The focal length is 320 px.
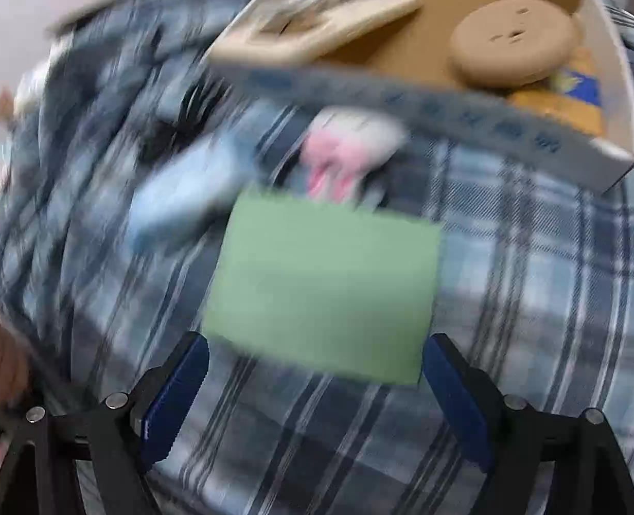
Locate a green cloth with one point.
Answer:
(324, 287)

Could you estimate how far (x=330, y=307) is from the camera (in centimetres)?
12.1

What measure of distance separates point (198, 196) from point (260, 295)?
0.06 m

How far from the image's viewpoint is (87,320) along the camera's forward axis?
176 mm

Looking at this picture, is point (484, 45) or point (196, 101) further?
point (196, 101)

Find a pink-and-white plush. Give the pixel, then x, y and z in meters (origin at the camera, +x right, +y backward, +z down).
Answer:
(350, 144), at (0.014, -0.126, -0.047)

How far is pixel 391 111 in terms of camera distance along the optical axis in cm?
13.8

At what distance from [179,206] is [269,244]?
0.166ft

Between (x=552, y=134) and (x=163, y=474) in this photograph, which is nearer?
(x=552, y=134)

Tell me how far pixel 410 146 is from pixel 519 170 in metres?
0.06

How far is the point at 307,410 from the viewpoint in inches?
4.77

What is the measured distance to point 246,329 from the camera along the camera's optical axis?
128mm

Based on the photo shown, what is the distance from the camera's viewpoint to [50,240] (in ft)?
0.68

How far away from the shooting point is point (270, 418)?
12.4cm

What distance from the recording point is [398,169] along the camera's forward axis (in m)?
0.14

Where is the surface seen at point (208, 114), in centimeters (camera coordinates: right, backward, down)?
(-7.4, -19.2, -9.8)

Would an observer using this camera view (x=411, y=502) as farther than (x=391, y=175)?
No

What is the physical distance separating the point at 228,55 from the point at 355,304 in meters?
0.14

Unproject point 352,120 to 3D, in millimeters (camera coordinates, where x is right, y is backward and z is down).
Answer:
(16, -130, -60)

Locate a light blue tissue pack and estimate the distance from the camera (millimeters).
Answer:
[185,189], 142 millimeters
